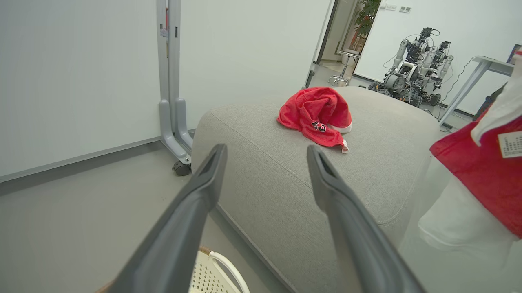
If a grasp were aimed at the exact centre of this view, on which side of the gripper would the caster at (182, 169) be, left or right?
left
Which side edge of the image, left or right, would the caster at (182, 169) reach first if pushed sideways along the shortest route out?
left
